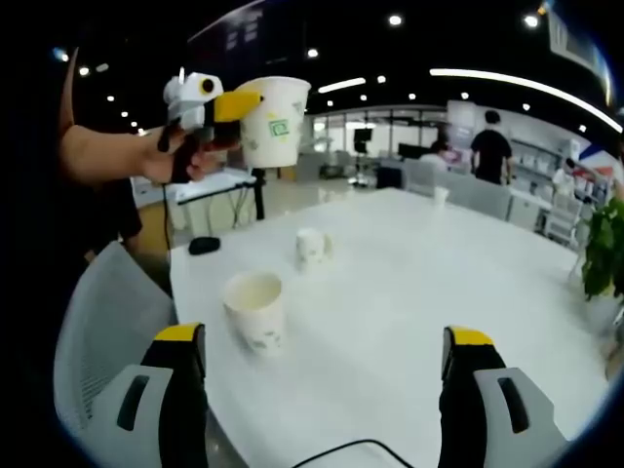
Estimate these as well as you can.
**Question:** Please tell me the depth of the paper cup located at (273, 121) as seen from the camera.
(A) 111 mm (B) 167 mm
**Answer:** (B) 167 mm

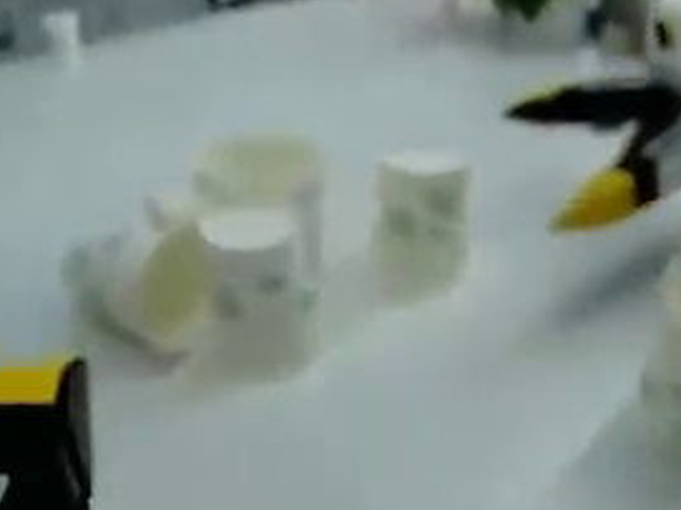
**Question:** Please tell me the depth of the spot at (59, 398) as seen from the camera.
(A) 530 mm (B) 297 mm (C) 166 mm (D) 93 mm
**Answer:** (D) 93 mm

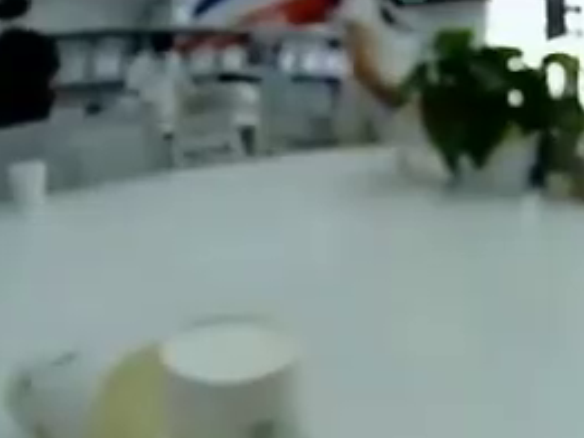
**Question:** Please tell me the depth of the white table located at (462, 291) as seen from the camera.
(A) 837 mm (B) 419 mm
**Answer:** (B) 419 mm

